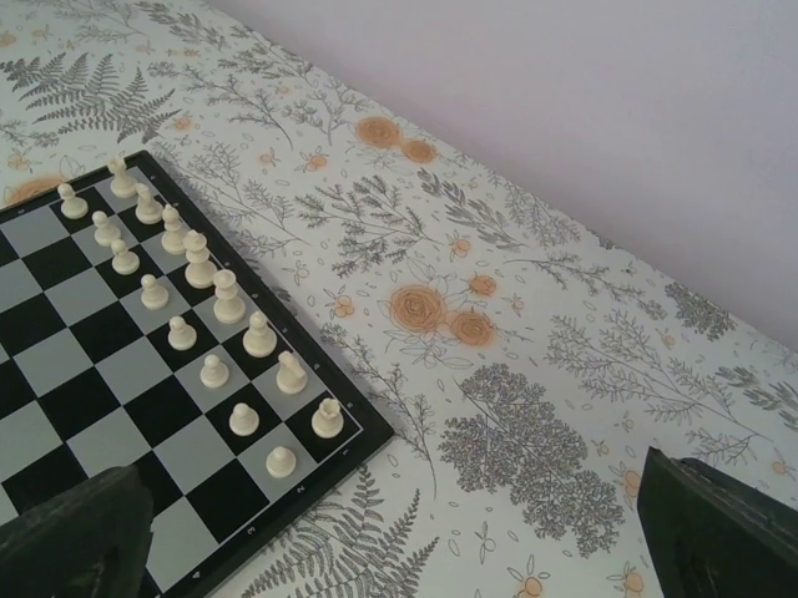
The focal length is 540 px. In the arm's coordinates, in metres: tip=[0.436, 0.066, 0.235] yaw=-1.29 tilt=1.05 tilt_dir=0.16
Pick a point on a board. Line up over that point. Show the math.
Board: at (34, 389)
Going straight down, the gripper lands: below the image
Offset right in the image ≈ -0.171 m
Offset up in the image ≈ 0.099 m
Image right, in the arm's axes = (cos(yaw), sin(yaw)) = (cos(-1.29), sin(-1.29)) = (0.277, -0.961)
Image up, in the arm's axes = (-sin(yaw), cos(yaw)) = (0.961, 0.277)
Move = offset right * image right + offset up * image up = -0.171 * (0.277, -0.961) + 0.099 * (0.961, 0.277) = (0.048, 0.192) m
Goal = tip + move = (0.436, 0.066) + (0.048, 0.192) = (0.484, 0.258) m
Distance to move = sqrt(0.048^2 + 0.192^2) = 0.198 m
Lined up before moving (within 0.02 m)? 0.198 >= 0.02, so no
